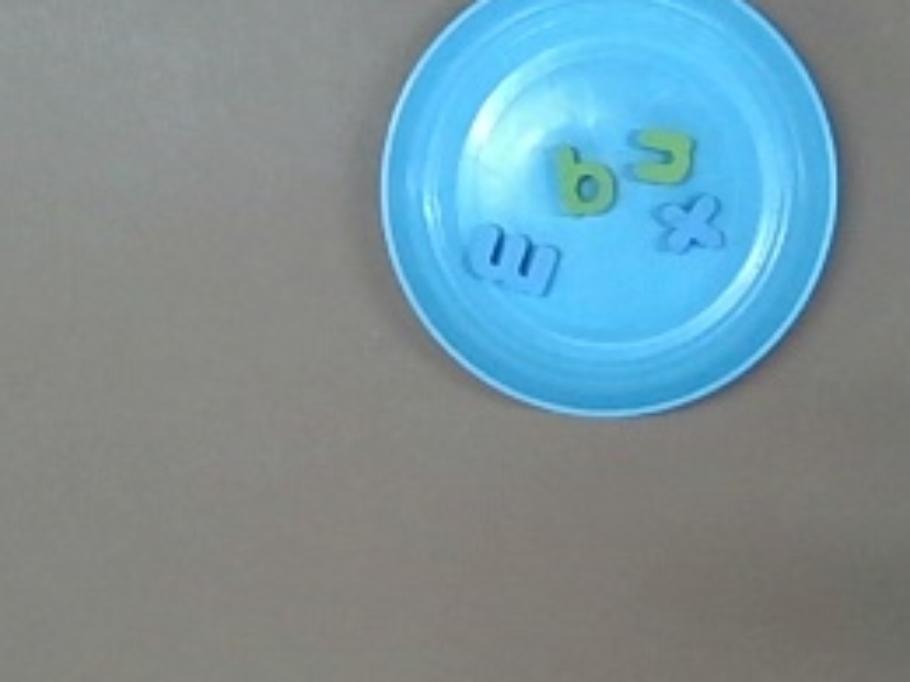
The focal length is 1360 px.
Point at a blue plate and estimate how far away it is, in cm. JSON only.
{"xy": [614, 145], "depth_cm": 60.8}
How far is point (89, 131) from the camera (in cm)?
62.9
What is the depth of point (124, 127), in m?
0.628
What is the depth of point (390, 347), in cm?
63.3
